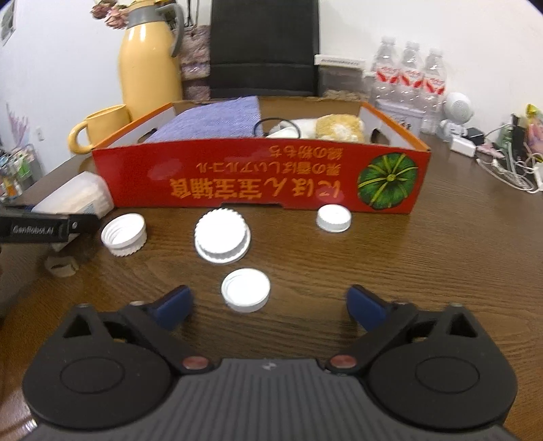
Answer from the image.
If you faced the camera, which of your ears, right or left, would be farther from the upturned cap @ (124, 234)?
Left
Sweeping across the image from its right edge, which of the upturned cap @ (124, 234) or the large ridged white cap @ (222, 235) would the gripper draw level with first?
The large ridged white cap
